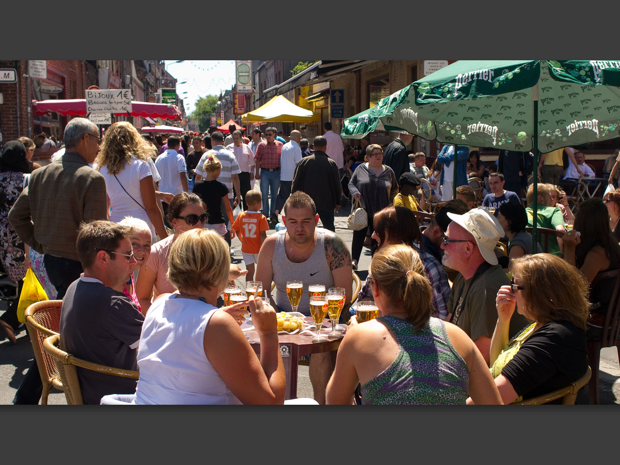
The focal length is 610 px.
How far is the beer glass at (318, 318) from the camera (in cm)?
313.5
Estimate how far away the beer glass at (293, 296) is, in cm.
347.9
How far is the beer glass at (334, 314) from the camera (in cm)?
321.3
